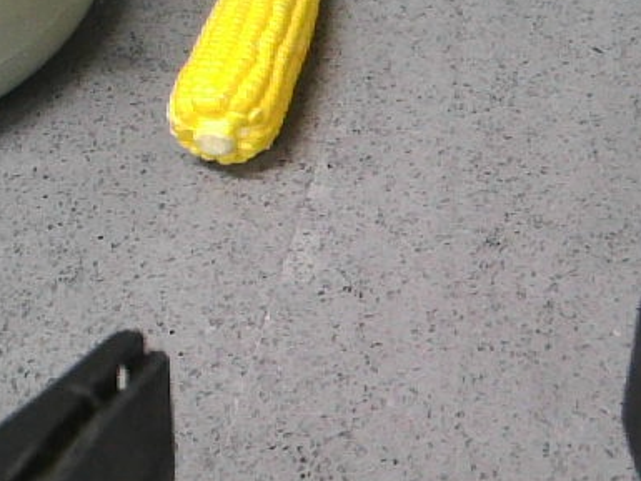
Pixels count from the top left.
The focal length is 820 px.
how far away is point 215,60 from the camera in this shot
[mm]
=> It's 350 mm away.
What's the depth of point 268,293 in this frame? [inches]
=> Somewhere near 13.2 in.
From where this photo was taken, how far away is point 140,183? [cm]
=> I'd say 37.7 cm.
